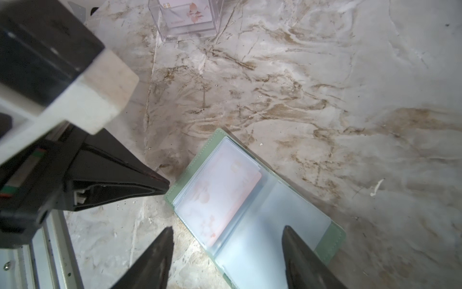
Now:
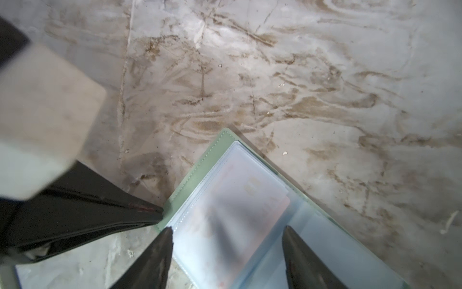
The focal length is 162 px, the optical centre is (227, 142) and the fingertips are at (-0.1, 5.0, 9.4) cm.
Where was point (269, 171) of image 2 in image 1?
[248, 156]
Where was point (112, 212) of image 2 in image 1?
[133, 174]
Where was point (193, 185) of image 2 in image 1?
[195, 169]
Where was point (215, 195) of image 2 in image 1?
[210, 174]
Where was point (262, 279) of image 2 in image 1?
[242, 230]
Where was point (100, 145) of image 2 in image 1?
[131, 145]
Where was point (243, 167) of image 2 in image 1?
[230, 154]
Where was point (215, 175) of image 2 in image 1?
[210, 161]
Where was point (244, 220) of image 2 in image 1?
[230, 190]
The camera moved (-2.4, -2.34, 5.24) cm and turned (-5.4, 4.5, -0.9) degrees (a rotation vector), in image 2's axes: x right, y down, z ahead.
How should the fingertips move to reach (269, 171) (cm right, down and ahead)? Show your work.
Same point in image 1: (248, 156)
Lens distortion: small
Without the rotation = (248, 156) rotated by (5.4, -4.5, 0.9) degrees = (235, 141)
Parallax in x = 235 − 269 = -34 px
Pixels from centre = 235 − 227 = 8 px
Depth = (focal length × move right − pixels from centre × move ahead) ÷ parallax = (162 × (-2.4) − 8 × 5.24) ÷ (-34) = (-388.8 − 41.92) ÷ (-34) = -430.72 ÷ (-34) = 12.7 cm
Right of the camera ≈ 3.3 cm
Down from the camera ≈ 2.1 cm
From the fingertips = (right, down, depth) − fingertips = (3.3, 2.1, 12.7) − (-0.1, 5.0, 9.4) = (3.4, -2.9, 3.3) cm
Between the fingers? no
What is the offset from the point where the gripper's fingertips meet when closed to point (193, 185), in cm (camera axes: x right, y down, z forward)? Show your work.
Same point in image 1: (195, 169)
Lens distortion: small
Without the rotation = (195, 169) rotated by (5.4, -4.5, 0.9) degrees = (182, 153)
Parallax in y = 153 − 185 = -32 px
Pixels from centre = 153 − 142 = 11 px
Depth = (focal length × move down − pixels from centre × move ahead) ÷ parallax = (162 × (-2.34) − 11 × 5.24) ÷ (-32) = (-379.08 − 57.64) ÷ (-32) = -436.72 ÷ (-32) = 13.6 cm
Right of the camera ≈ -2.9 cm
Down from the camera ≈ 3.4 cm
From the fingertips = (right, down, depth) − fingertips = (-2.9, 3.4, 13.6) − (-0.1, 5.0, 9.4) = (-2.8, -1.6, 4.2) cm
Between the fingers? no
